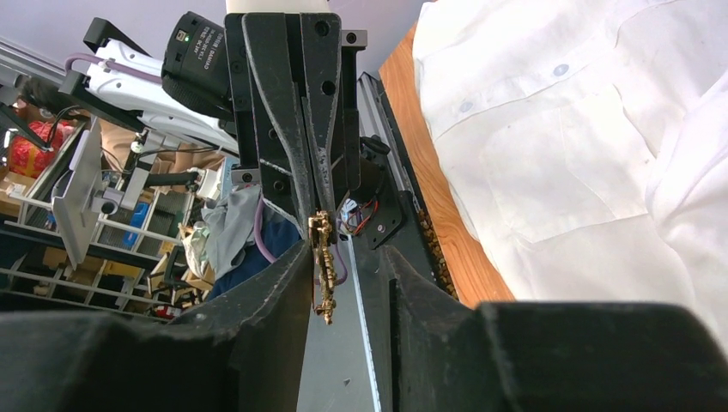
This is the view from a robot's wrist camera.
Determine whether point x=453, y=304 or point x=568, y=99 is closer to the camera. point x=453, y=304
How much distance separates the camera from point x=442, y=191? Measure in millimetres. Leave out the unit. 436
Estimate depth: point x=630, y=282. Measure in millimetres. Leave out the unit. 226
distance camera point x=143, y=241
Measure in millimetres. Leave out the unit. 4067
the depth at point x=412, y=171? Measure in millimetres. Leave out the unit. 501
